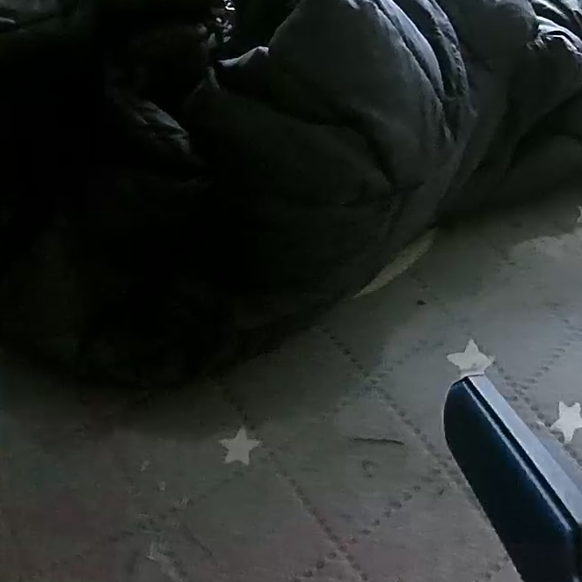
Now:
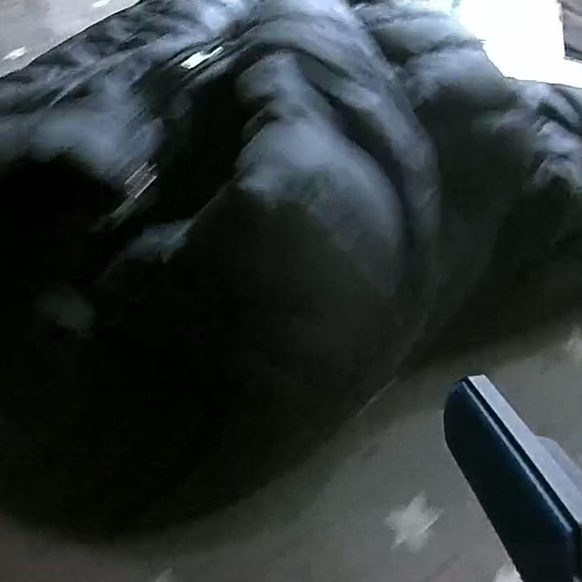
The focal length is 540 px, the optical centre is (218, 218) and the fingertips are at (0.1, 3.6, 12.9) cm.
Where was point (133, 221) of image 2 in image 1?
[211, 53]
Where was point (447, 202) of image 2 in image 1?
[466, 58]
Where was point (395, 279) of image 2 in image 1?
[438, 104]
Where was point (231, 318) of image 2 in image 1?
[295, 138]
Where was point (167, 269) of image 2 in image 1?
[240, 92]
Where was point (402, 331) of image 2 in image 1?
[442, 164]
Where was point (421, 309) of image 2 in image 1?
[457, 146]
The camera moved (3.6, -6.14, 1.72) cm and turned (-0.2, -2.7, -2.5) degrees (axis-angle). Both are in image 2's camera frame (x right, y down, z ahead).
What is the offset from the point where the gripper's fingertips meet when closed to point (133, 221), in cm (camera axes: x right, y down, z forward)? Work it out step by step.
Match in image 1: (211, 53)
Lens distortion: small
Without the rotation = (211, 53) rotated by (0.2, 2.7, 2.5) degrees = (244, 51)
Parallax in y = 51 - 221 = -170 px
Pixels from centre = 51 - 218 = -167 px
Depth = (focal length · move down - pixels from centre · move ahead) / parallax = (540 · (-6.14) - (-167) · 1.72) / (-170) = (-3315.6 - (-287.24)) / (-170) = -3028.36 / (-170) = 17.8 cm
Right of the camera = (x - centre x) · depth / focal length = (133 - 218) · 17.8 / 540 = -2.8 cm
Down from the camera = (y - centre y) · depth / focal length = (221 - 218) · 17.8 / 540 = 0.1 cm
From the fingertips = (right, down, depth) - fingertips = (-2.8, 0.1, 17.8) - (0.1, 3.6, 12.9) = (-2.9, -3.5, 4.9) cm
Between the fingers? no
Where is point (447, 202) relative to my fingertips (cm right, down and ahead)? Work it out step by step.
Match in image 1: (466, 58)
Lens distortion: too large to triangulate
Depth by eye ≈ 19.1 cm
Right of the camera ≈ 8.7 cm
Down from the camera ≈ -0.6 cm
From the fingertips = (right, down, depth) - fingertips = (8.7, -0.6, 19.1) - (0.1, 3.6, 12.9) = (8.6, -4.2, 6.2) cm
Between the fingers? no
